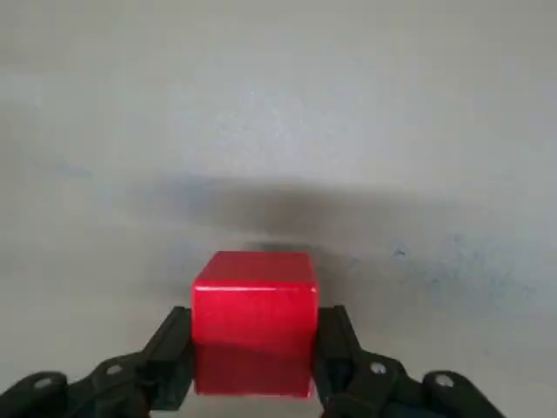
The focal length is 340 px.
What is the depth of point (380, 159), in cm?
22.1
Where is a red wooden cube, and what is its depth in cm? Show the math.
Pixel: (254, 320)
Edge pixels: (191, 321), (317, 325)
Apparent size = sqrt((317 - 191)^2 + (325 - 321)^2) = 126 px
True size ≈ 4.5 cm
Distance from the camera = focal length * true size / apparent size = 340 * 4.5 / 126 = 12.1 cm
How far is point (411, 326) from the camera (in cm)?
23.5
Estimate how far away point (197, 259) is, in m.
0.234
